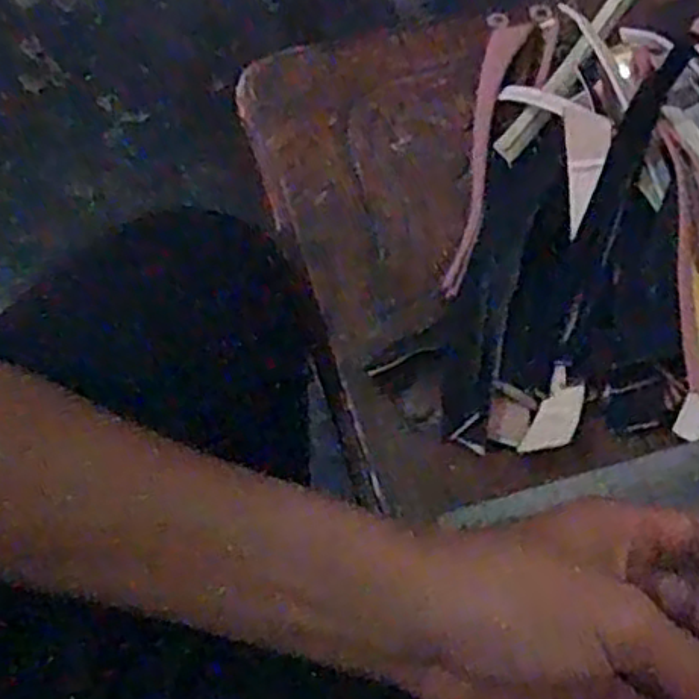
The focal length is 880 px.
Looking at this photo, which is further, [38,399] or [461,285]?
[461,285]

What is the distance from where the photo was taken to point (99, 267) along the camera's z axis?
41.8cm

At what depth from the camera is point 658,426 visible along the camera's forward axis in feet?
1.328

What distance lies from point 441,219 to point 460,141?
0.181 feet

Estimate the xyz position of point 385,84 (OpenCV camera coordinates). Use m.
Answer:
(0.021, -0.155, 0.517)

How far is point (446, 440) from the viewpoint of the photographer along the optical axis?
41.4 centimetres

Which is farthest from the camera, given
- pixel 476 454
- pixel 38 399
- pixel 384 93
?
pixel 384 93

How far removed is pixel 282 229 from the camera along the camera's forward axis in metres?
0.471

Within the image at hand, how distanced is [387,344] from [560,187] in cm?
11.8

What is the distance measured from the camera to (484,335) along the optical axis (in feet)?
1.405

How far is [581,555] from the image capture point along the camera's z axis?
0.292 m

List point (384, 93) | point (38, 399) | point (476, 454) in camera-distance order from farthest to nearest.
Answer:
1. point (384, 93)
2. point (476, 454)
3. point (38, 399)

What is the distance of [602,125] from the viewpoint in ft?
1.418

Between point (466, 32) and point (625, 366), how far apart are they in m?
0.244

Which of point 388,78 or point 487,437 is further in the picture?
point 388,78

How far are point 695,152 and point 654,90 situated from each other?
0.120ft

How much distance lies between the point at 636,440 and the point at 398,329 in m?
0.125

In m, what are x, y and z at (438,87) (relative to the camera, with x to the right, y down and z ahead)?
(0.052, -0.153, 0.517)

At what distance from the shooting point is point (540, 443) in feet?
1.286

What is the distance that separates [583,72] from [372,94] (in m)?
0.123

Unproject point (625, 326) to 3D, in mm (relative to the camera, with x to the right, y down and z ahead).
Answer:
(128, -11, 410)

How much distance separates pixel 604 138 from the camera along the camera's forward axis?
0.432 meters

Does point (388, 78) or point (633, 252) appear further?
point (388, 78)
